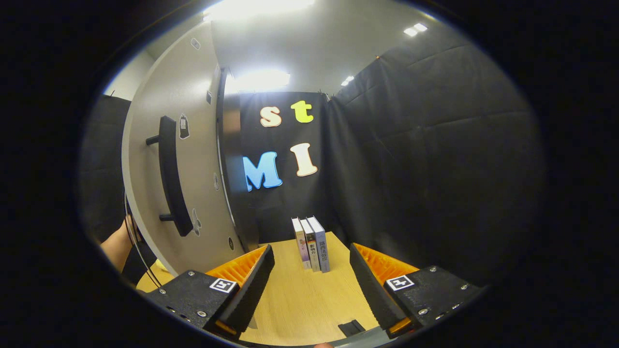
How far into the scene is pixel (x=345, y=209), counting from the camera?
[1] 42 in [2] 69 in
1

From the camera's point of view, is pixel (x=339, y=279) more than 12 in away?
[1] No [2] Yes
2

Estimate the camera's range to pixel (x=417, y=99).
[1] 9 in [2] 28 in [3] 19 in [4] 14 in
3

